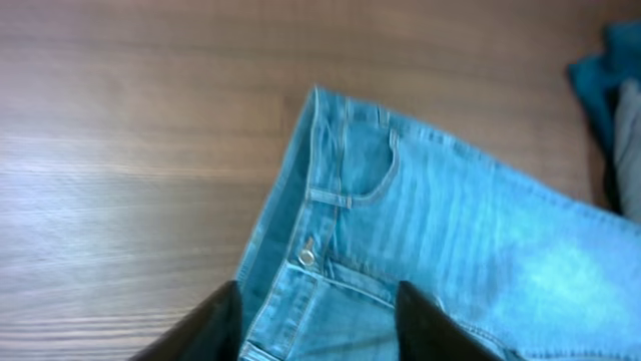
[request] Relative to the camera, is the spot at (232, 233) nearer than the spot at (514, 300)?
[reply] yes
[request] Relative to the camera, is the spot at (110, 292) nearer than the spot at (603, 247)?
[reply] yes
[request] Work out how far the spot at (28, 30) is from the camera's viewpoint. (Unit: mm) Roughly is fine.
[reply] 307 millimetres
[request] what is distance of the spot at (380, 161) to the camera
(Unit: mm) Roughly is fine.
[reply] 373 millimetres
[request] distance from camera to the spot at (338, 248)? (Unit: mm) Roughly is fine.
[reply] 339 millimetres
[request] What's the straight distance from the spot at (514, 300) over to the spot at (338, 248)? (Unit: mm) Roughly is fine.
[reply] 227 millimetres
